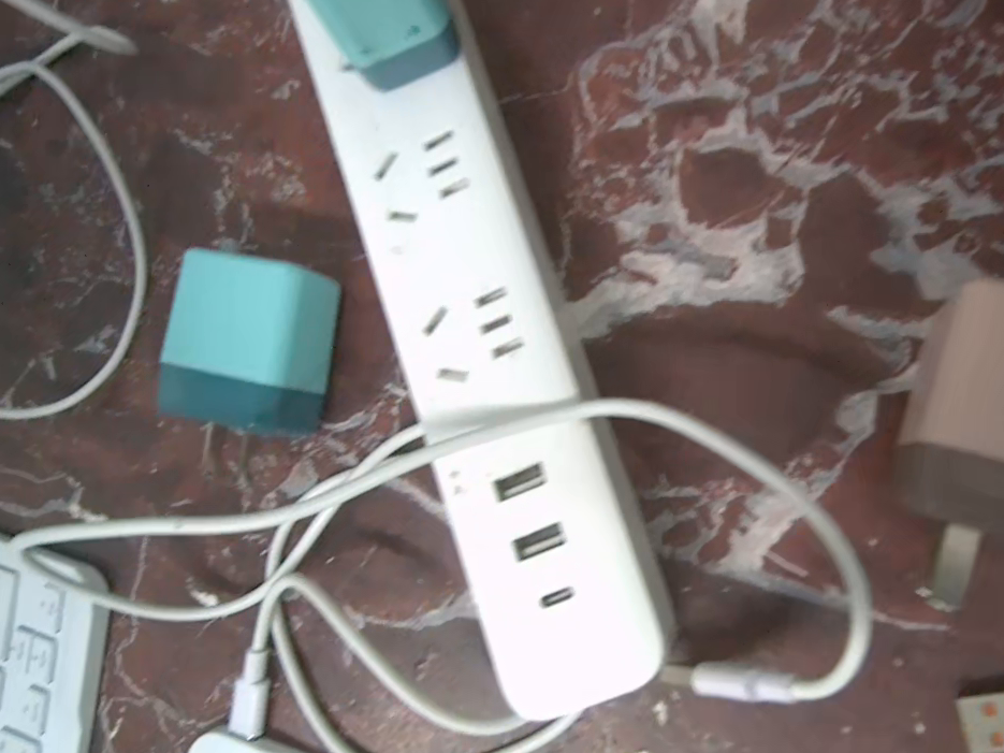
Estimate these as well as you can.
In this gripper camera view, is the teal charger seen at <255, 313> narrow enough to fit between fingers that open to 97 millimetres? Return a boolean.
Answer:
true
The white power block seen at <541, 505> stays put; if you carried the teal charger seen at <255, 313> there, would you move it right or left across the image?
Answer:
right
If the robot picked up the teal charger seen at <255, 313>, which way would it have to carry it in the image to reach the white power block seen at <541, 505>, down or up?
Answer:
down
